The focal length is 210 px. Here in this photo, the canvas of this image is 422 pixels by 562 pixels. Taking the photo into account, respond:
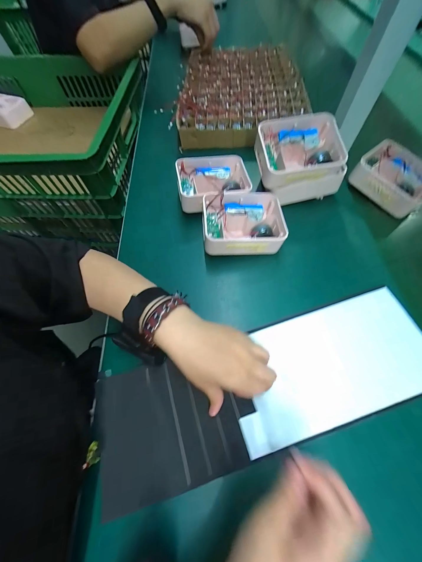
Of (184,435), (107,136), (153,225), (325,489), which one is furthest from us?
(153,225)

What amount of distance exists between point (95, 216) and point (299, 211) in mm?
472

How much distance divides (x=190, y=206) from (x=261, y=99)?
331mm

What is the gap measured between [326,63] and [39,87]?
116.6 cm

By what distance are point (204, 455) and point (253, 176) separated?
0.491 m

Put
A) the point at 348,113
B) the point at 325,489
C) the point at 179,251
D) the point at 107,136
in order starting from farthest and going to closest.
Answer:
the point at 179,251 → the point at 107,136 → the point at 348,113 → the point at 325,489

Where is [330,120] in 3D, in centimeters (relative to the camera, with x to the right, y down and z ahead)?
(19.6, -26.3, 34.7)

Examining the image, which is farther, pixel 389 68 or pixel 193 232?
pixel 193 232

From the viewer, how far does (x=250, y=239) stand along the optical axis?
31.4 centimetres

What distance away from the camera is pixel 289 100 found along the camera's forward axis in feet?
1.571

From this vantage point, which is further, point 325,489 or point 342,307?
point 342,307

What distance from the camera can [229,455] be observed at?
245mm

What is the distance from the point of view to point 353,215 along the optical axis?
0.394 metres

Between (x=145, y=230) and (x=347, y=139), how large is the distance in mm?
492

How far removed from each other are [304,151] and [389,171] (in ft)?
0.551

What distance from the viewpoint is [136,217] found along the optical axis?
0.559 m

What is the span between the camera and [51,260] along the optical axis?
0.242 m

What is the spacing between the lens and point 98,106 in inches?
26.97

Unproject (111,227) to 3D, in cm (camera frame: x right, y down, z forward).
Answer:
(-28.2, -15.1, 59.8)

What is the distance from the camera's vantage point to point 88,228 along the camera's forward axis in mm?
585

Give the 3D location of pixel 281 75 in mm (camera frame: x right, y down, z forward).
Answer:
(171, -494, 509)

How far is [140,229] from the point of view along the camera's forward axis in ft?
1.933

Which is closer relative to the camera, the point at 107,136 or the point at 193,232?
the point at 107,136
